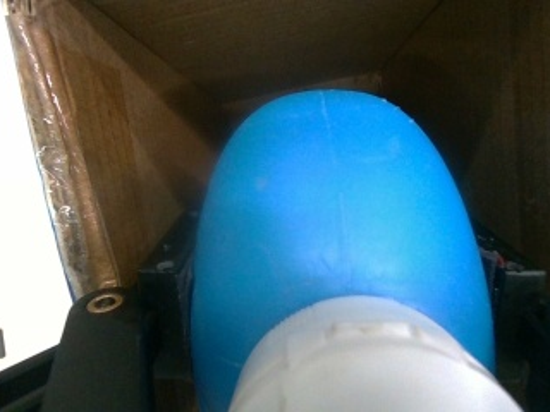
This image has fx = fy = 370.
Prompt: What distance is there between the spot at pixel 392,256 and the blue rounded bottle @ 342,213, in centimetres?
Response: roughly 1.1 centimeters

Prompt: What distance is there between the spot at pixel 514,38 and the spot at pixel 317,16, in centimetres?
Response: roughly 5.2 centimeters

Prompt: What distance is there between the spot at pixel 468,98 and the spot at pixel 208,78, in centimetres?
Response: roughly 9.2 centimeters

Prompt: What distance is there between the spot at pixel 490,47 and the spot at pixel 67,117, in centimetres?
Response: roughly 9.6 centimeters

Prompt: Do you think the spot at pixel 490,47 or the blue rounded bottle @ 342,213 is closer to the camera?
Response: the blue rounded bottle @ 342,213

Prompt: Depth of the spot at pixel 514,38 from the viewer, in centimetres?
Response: roughly 8.2 centimeters

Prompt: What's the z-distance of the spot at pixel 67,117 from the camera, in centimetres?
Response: roughly 6.5 centimeters

